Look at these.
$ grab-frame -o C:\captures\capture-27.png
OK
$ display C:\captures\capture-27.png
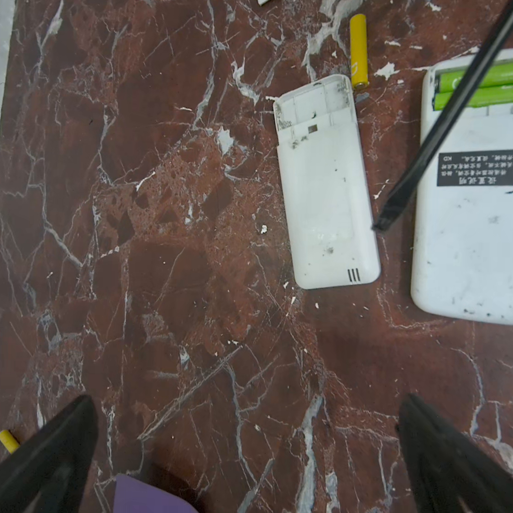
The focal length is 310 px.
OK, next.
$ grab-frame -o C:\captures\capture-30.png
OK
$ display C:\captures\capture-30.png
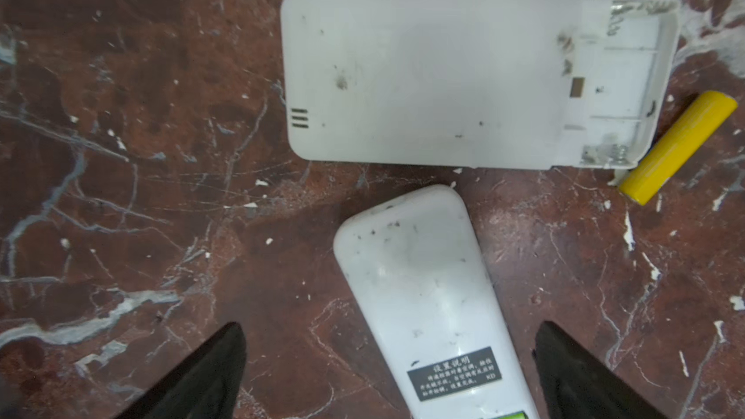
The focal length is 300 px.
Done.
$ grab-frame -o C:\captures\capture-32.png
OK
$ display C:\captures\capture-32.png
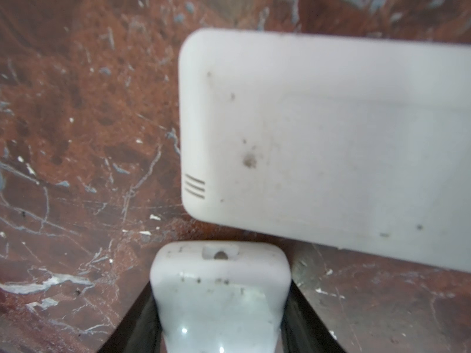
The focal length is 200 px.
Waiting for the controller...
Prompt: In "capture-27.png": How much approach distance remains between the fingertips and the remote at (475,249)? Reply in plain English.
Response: Projected onto the approach axis, the distance from the fingertips to the remote at (475,249) comes to 8 centimeters.

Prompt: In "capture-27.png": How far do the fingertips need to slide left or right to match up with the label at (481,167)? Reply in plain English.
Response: The off-center distance of the label at (481,167) from the gripper centerline is 12 centimeters to the right.

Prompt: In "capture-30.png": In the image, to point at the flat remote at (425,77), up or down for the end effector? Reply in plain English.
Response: For the jaws to point directly at the flat remote at (425,77), the camera frame direction is up.

